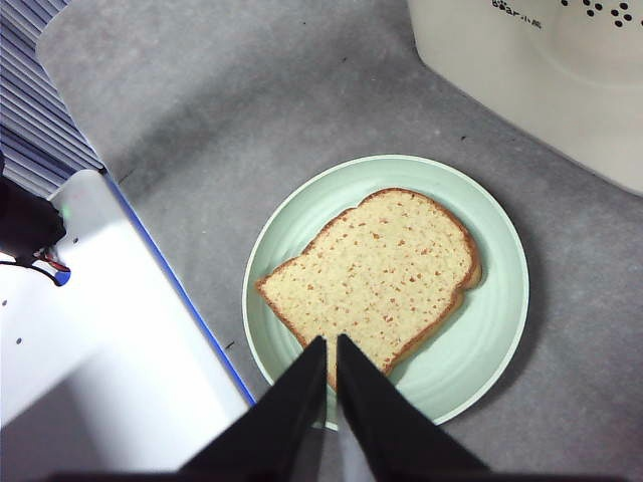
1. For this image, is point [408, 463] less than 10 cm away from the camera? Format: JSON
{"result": true}
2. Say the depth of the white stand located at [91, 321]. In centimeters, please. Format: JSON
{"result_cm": 41}
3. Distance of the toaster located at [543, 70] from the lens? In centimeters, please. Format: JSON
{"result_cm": 26}
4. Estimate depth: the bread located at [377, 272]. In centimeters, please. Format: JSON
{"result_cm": 32}
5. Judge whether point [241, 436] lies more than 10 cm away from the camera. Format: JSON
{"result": false}
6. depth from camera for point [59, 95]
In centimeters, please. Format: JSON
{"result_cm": 56}
